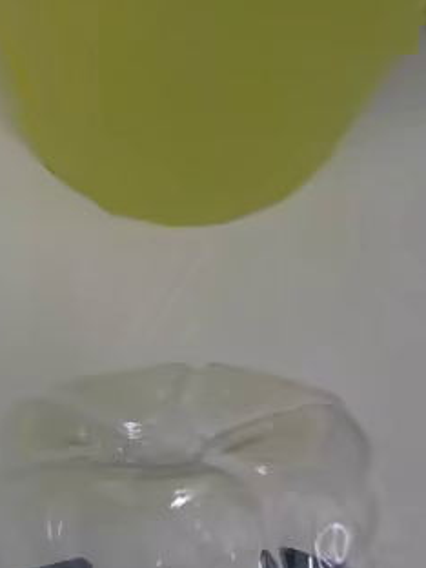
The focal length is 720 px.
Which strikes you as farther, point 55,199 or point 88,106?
point 55,199

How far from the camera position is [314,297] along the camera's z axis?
0.314 meters

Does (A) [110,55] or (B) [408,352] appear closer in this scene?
(A) [110,55]

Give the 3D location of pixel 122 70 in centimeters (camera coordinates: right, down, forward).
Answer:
(-2.6, -6.1, 21.2)

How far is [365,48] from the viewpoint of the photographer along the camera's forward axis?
21.6 centimetres

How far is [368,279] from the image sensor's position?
320 millimetres

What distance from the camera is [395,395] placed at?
0.300 metres

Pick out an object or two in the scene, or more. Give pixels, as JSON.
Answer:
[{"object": "PET bottle", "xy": [170, 565]}]

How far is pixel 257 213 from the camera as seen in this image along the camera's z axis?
0.327 meters

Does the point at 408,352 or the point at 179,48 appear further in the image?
the point at 408,352

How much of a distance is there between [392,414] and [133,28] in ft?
0.610

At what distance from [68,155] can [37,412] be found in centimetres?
10.3

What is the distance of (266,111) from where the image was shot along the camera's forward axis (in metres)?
0.236

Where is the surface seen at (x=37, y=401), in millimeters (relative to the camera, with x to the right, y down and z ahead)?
(-70, 47, 280)

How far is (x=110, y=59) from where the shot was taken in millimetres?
209

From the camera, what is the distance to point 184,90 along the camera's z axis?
216 mm

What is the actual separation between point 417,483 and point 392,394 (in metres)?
0.038

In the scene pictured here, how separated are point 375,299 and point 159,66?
0.511 ft
